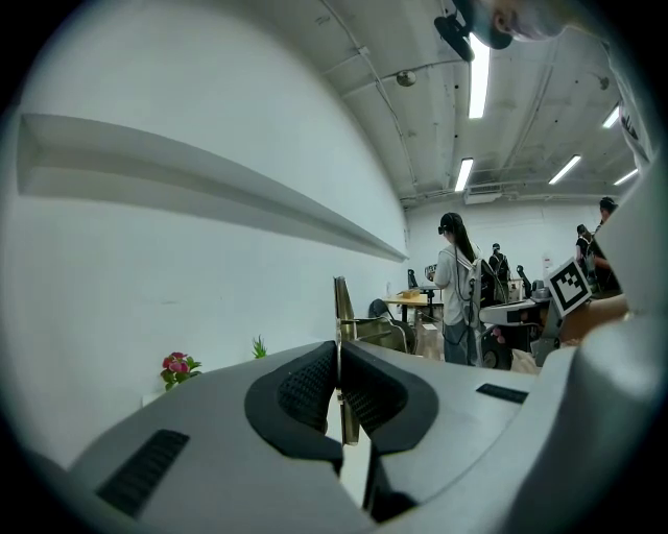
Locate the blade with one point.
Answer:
(341, 312)

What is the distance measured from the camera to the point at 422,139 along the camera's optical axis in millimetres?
2139

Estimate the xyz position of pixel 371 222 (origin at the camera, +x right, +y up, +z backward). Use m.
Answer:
(0.366, 0.432, -1.527)

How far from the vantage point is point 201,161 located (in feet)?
1.16

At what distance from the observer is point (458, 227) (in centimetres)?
104.8

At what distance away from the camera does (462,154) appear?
235.7 centimetres

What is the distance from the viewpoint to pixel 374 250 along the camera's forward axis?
6.615 ft

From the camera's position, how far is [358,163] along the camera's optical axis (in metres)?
1.43

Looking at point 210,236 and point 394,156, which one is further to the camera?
point 394,156

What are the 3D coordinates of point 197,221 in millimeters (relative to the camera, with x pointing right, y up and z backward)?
(-475, 154, -437)

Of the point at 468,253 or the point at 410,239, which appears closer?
the point at 468,253

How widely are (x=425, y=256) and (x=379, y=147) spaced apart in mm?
3280

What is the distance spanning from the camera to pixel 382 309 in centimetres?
184.4

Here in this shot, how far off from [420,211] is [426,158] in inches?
78.46

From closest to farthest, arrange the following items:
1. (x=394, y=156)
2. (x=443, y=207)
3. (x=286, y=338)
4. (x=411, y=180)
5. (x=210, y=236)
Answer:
(x=210, y=236) → (x=286, y=338) → (x=394, y=156) → (x=411, y=180) → (x=443, y=207)

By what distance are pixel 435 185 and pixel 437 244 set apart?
5.510 ft

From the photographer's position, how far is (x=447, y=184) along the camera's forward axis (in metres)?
3.25

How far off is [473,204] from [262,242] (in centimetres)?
563.8
